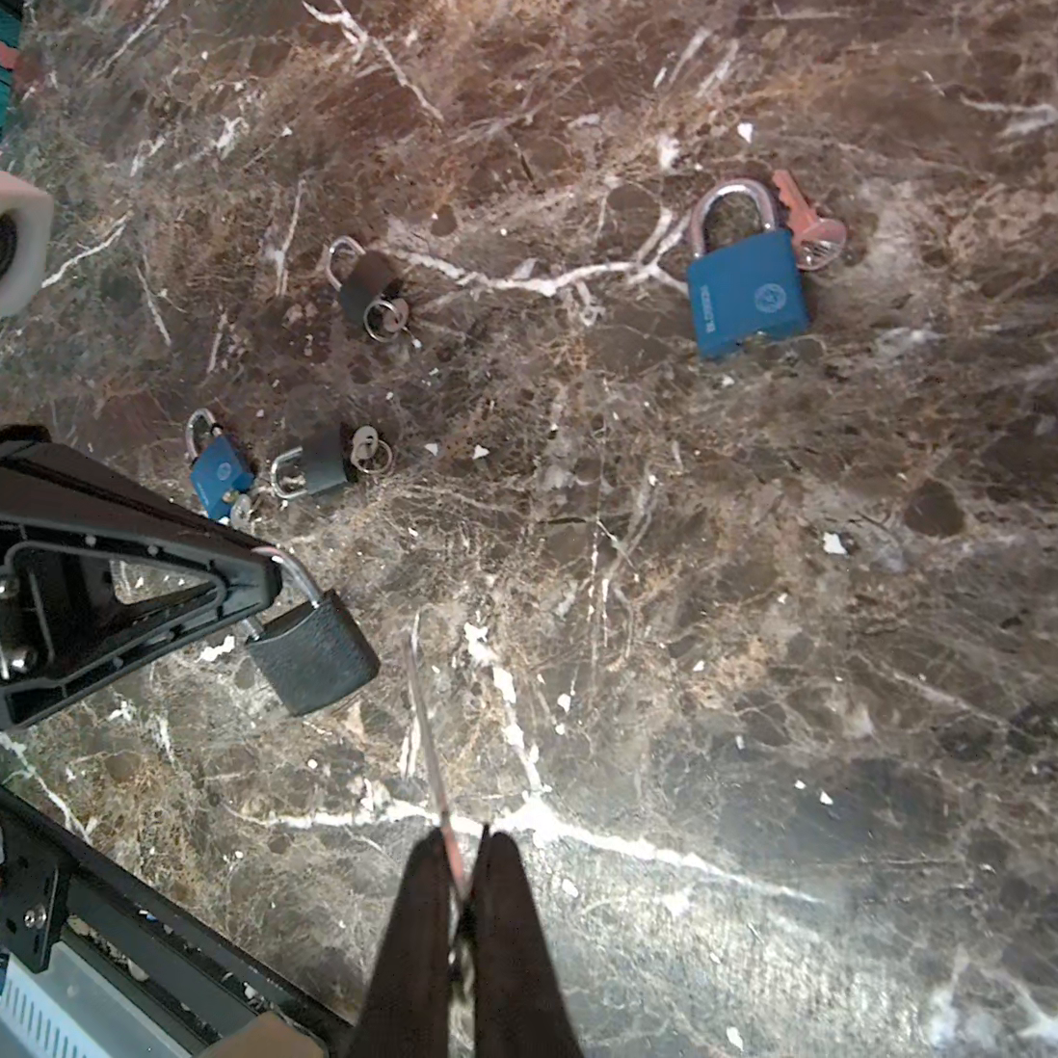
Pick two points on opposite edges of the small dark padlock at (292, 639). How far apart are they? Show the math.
Physical size ≈ 3.2 cm
Endpoints: (254, 663), (345, 607)
Size in the image = sqrt((345 - 254)^2 + (663 - 607)^2) = 107 px
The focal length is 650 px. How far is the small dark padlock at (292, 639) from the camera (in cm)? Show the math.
Distance = focal length * physical size / size in the image = 650 * 3.2 / 107 = 19.4 cm
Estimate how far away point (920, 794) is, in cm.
20.1
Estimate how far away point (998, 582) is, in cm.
19.8
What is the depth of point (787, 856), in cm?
21.8
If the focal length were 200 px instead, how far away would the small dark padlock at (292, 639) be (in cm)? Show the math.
Distance = focal length * physical size / size in the image = 200 * 3.2 / 107 = 6.0 cm
